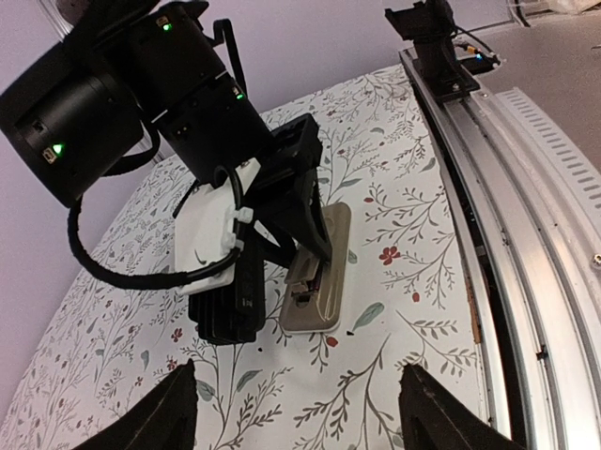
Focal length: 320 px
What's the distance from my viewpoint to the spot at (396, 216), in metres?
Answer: 0.287 metres
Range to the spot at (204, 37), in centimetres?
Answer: 15.7 centimetres
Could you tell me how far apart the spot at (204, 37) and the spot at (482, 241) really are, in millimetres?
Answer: 244 millimetres
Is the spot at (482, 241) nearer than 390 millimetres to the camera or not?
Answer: Yes
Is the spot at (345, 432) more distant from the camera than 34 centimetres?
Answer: No
